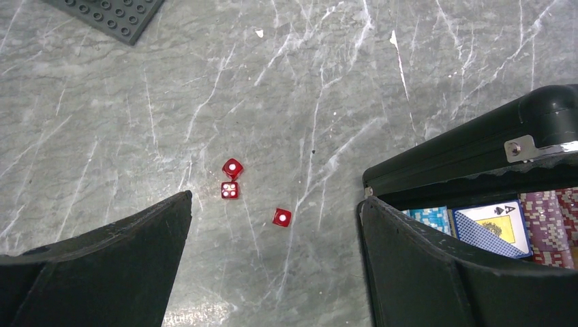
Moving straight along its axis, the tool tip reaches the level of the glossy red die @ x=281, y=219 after 7.3 cm.
